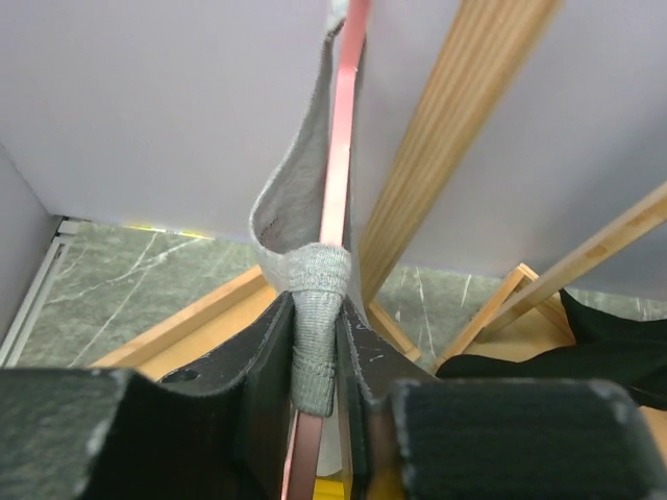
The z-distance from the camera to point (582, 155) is 452 mm.
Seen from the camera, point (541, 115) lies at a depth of 413 mm.
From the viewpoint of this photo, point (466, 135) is 270 mm away.
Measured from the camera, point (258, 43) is 380 mm away.
